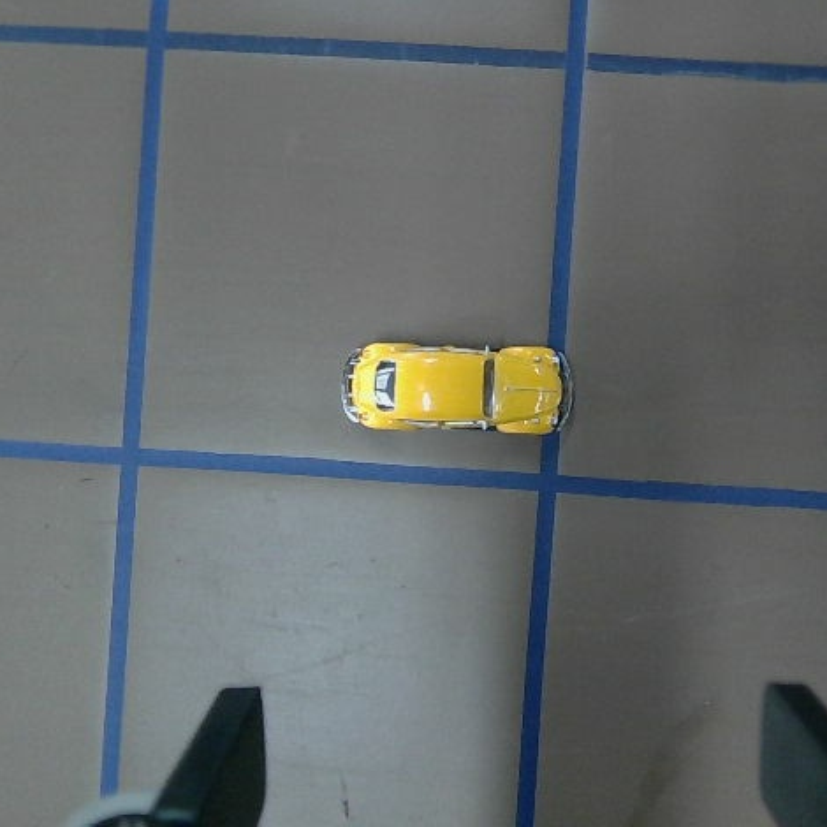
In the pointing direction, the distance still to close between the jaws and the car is 27.4 cm.
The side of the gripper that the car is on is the left.
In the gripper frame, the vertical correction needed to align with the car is 4.0 cm up.
